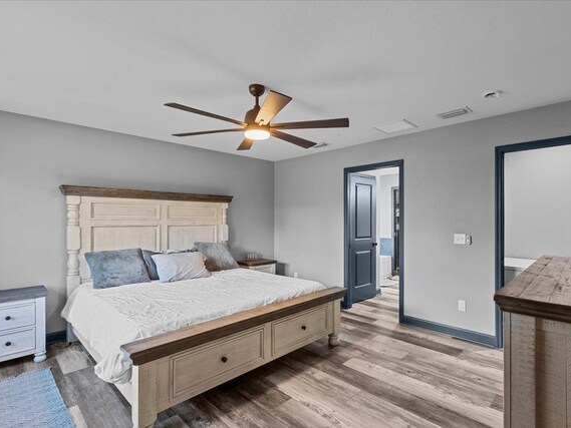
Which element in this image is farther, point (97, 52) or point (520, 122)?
point (520, 122)

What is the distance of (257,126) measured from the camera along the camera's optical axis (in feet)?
8.39

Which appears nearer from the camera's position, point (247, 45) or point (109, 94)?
point (247, 45)

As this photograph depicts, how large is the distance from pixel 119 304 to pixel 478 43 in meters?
3.30

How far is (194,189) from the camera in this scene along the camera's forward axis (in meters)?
4.81

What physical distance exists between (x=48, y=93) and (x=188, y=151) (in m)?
2.00

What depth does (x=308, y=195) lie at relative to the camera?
5.36 m

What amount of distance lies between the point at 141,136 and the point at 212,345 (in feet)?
10.1

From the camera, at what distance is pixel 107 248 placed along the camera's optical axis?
12.7 ft

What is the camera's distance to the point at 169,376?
2128mm

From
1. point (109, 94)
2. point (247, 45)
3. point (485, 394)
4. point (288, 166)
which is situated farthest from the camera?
point (288, 166)

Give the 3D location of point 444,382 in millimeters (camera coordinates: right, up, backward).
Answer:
(1345, -1428, -2603)

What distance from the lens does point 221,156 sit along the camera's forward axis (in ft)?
16.9

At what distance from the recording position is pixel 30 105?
315 centimetres

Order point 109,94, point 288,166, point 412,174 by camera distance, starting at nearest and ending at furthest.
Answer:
point 109,94, point 412,174, point 288,166

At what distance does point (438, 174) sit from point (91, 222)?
419 centimetres

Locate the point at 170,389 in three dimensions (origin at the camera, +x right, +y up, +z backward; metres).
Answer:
(-0.77, -1.18, -2.13)

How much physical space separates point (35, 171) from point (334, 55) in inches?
135

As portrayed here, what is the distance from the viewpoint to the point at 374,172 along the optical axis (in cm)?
576

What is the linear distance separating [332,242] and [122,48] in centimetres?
377

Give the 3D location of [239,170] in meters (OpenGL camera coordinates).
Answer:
(-0.79, 0.74, -5.39)

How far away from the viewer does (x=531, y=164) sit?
4205 millimetres

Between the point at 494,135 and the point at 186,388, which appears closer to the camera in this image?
the point at 186,388
